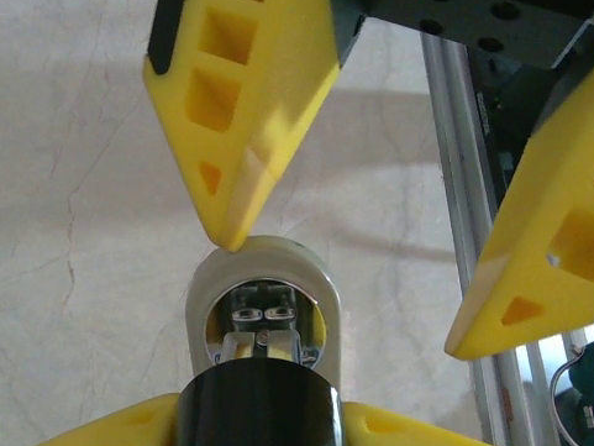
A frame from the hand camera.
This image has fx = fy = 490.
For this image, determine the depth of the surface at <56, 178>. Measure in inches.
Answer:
10.5 in.
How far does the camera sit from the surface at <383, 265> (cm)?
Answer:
31.0 cm.
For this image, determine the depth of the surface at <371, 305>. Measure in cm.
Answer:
29.2 cm.
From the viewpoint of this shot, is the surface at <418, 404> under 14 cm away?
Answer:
Nope.
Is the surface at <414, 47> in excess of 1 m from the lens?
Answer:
Nope.
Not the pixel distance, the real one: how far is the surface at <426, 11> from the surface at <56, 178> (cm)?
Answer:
22.1 cm.
